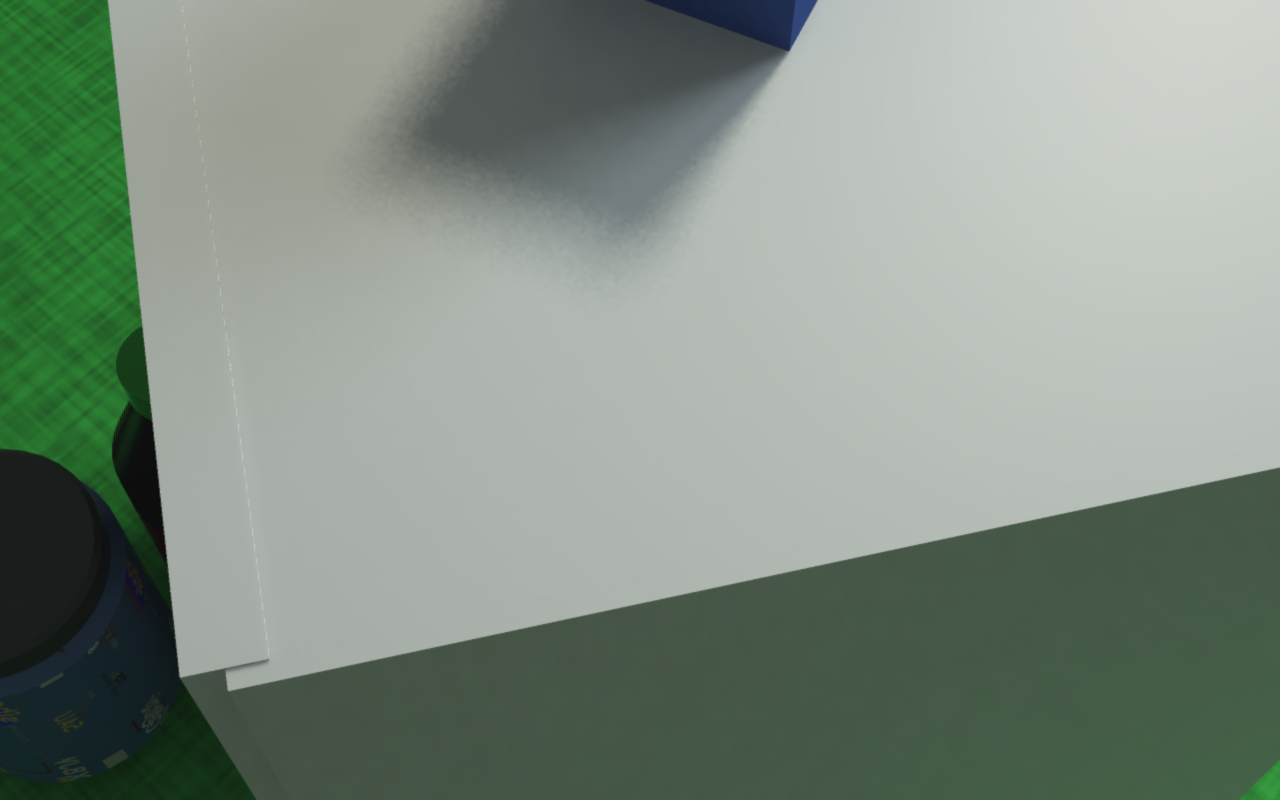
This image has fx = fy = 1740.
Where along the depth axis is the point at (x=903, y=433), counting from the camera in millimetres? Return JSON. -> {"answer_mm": 279}
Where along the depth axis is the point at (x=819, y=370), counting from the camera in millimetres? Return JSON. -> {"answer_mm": 285}
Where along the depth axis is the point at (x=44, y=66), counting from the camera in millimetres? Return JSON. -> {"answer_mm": 799}
